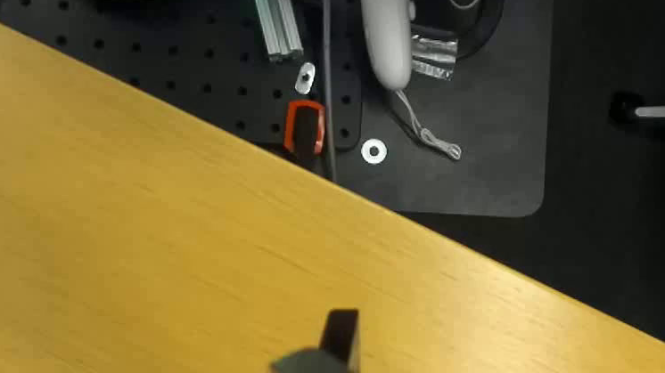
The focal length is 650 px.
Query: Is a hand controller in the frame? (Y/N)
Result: Y
